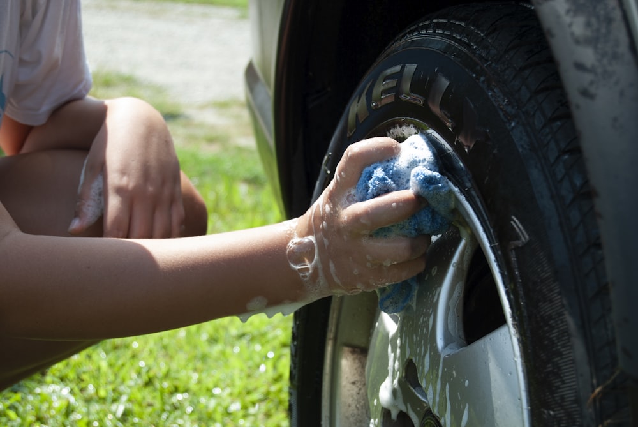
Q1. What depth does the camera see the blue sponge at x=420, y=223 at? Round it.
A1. about 0.76 m

